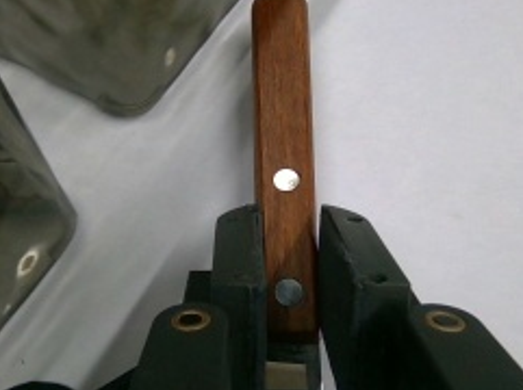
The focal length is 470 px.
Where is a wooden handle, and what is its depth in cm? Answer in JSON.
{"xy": [283, 161], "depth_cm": 10.4}
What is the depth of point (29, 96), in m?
0.138
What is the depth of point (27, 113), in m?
0.136
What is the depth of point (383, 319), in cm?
7.4
